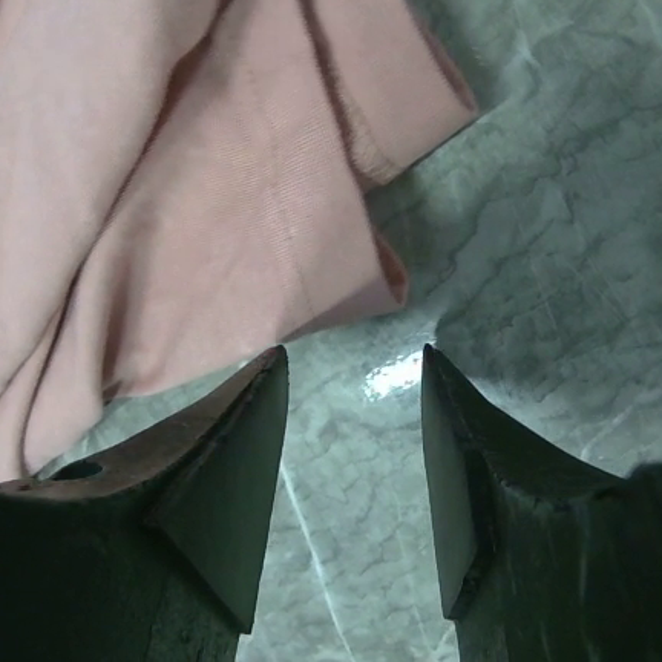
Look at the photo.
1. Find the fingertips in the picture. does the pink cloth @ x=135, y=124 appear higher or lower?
Higher.
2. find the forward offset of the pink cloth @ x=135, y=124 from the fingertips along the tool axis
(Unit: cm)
3.1 cm.
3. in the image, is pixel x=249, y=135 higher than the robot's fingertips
Yes.
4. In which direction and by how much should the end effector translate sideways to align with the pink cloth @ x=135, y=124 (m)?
0.047 m to the left.
